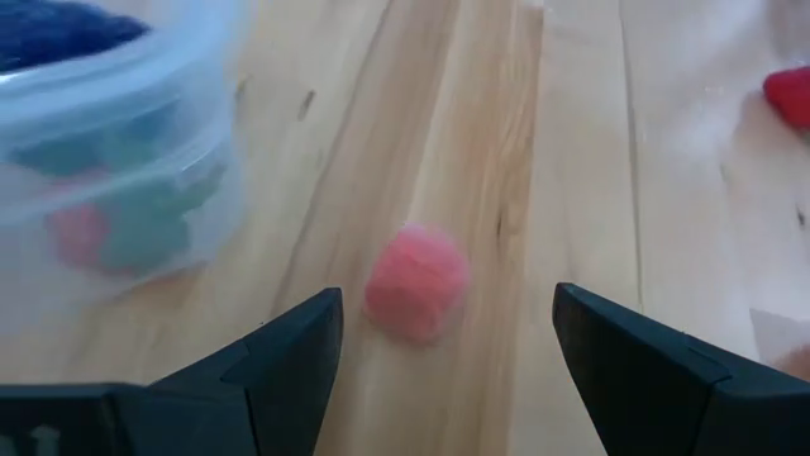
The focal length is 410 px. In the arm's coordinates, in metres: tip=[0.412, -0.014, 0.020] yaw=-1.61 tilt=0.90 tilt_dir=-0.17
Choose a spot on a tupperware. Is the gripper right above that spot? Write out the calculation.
Tupperware: pixel (108, 152)
Going straight down, the gripper lands at: (440, 313)
Gap right in the image ~ -0.065 m
Gap up in the image ~ 0.003 m
Image right, in the arm's axes = (cos(yaw), sin(yaw)) = (cos(-1.61), sin(-1.61)) = (-0.039, -0.999)
Image up, in the arm's axes = (-sin(yaw), cos(yaw)) = (0.999, -0.039)
Move = gap right * image right + gap up * image up = -0.065 * (-0.039, -0.999) + 0.003 * (0.999, -0.039) = (0.006, 0.065) m
New position = tip + move = (0.412, -0.014) + (0.006, 0.065) = (0.418, 0.051) m
Distance to move = sqrt(0.006**2 + 0.065**2) = 0.065 m
Lined up (within 0.02 m)? 0.065 >= 0.02, so no
